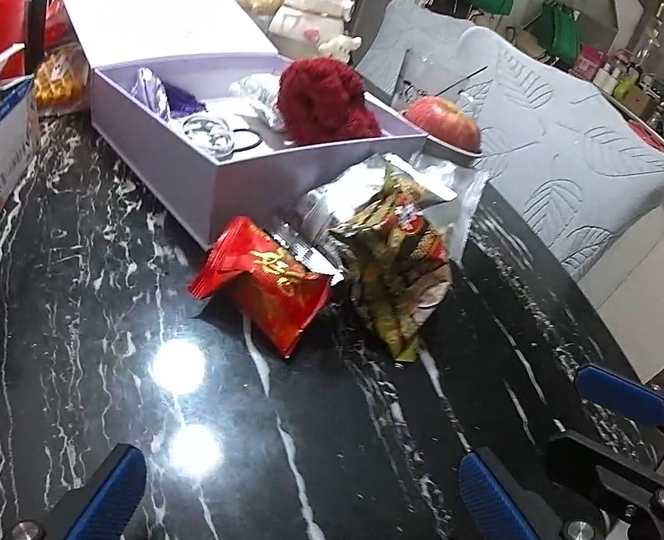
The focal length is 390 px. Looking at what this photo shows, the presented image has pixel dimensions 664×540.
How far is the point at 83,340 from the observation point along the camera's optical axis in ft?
0.522

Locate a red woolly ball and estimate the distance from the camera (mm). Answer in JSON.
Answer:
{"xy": [327, 98], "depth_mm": 301}

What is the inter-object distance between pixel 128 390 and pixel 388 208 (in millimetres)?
151

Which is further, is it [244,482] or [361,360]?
[361,360]

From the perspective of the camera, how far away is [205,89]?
38.3 cm

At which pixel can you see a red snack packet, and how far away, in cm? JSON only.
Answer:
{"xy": [261, 285], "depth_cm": 18.1}

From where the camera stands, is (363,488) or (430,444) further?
(430,444)

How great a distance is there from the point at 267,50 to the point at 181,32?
103 mm

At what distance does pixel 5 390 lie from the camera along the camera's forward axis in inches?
4.95

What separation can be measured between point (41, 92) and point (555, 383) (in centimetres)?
53.6

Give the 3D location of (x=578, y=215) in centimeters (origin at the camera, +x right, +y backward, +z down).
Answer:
(35.5, -48.5, -9.2)

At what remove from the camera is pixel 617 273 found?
1.300 meters

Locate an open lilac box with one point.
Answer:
(237, 159)

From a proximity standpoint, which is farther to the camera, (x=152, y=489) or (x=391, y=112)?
(x=391, y=112)

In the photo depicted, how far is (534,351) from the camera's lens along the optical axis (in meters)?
0.261

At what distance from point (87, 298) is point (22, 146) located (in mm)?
165

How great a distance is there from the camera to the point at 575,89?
52.7 centimetres

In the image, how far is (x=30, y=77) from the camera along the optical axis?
0.713 feet

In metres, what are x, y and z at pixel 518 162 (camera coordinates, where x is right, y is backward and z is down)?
(0.294, -0.558, -0.179)

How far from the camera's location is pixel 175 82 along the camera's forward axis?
35.0 cm

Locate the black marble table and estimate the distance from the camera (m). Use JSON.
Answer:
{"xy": [148, 300], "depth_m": 0.189}
